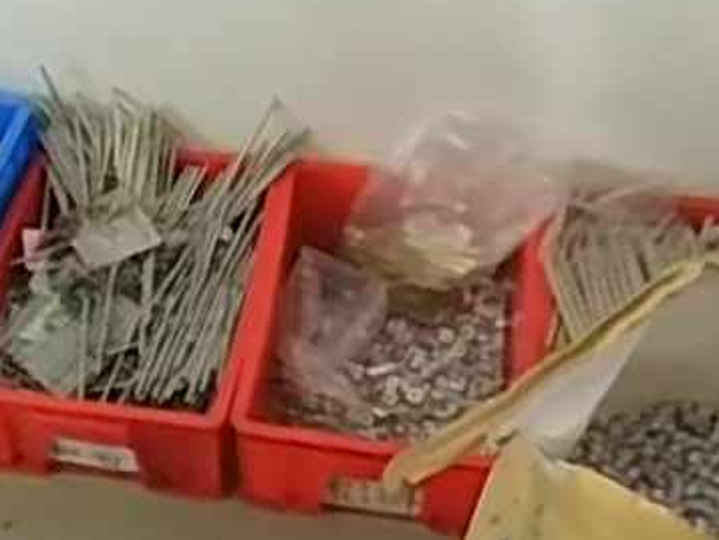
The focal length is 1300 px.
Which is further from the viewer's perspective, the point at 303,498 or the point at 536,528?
the point at 303,498

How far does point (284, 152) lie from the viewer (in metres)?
1.61

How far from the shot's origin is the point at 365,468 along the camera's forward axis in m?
1.31

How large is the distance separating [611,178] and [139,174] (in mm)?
568

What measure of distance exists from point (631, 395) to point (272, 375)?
0.52 metres

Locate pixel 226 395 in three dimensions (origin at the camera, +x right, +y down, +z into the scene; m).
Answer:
(-0.138, 0.131, 1.334)

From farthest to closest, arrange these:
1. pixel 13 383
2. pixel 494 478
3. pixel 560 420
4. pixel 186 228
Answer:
pixel 186 228 → pixel 13 383 → pixel 494 478 → pixel 560 420

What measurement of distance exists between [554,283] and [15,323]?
61.0cm

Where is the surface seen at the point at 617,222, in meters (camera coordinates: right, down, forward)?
(0.290, -0.053, 1.508)

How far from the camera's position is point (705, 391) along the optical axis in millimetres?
1114

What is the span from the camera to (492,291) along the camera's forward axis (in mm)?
1575

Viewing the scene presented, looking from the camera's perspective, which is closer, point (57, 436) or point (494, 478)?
point (494, 478)

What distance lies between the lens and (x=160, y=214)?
154.2 centimetres

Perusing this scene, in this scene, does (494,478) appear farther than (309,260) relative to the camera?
No

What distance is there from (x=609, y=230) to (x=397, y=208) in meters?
0.25

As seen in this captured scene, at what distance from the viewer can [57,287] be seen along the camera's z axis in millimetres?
1459

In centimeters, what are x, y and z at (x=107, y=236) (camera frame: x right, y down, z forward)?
(-29.9, -4.0, 151.9)

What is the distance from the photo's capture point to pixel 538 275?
1.46 m

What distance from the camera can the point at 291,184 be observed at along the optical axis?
156.3 centimetres

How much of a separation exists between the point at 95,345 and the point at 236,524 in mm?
251

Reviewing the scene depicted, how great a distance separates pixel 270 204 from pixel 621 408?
0.58 metres

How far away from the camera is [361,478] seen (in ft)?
4.36

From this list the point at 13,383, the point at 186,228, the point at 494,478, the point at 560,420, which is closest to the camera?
the point at 560,420
